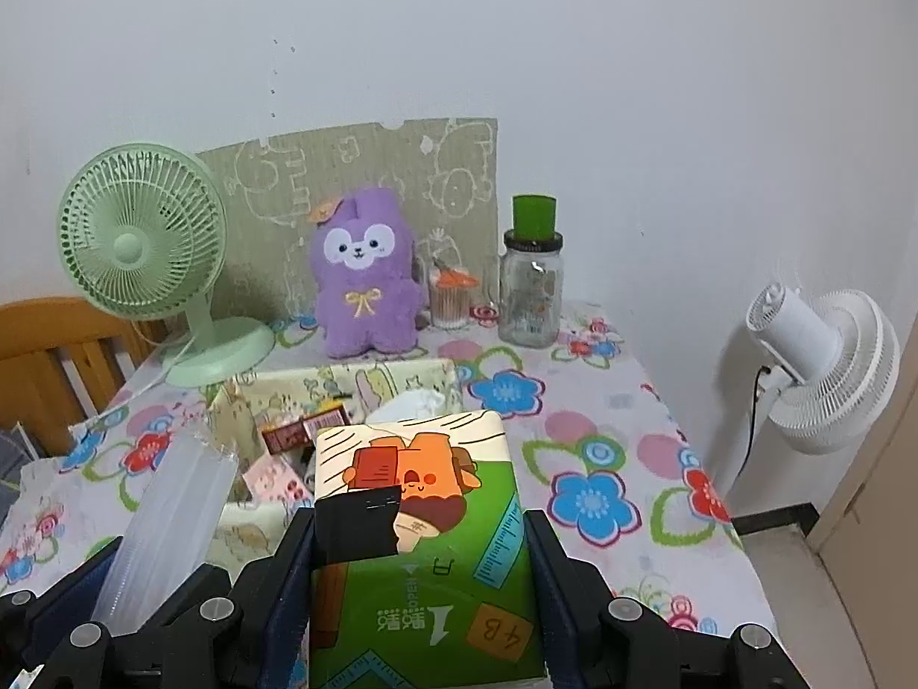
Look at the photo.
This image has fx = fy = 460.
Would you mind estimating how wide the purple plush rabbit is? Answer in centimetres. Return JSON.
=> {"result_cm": 12.5}
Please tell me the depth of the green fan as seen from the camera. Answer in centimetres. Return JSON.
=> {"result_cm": 39.2}
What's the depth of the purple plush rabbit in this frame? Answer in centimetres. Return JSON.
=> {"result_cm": 55.0}
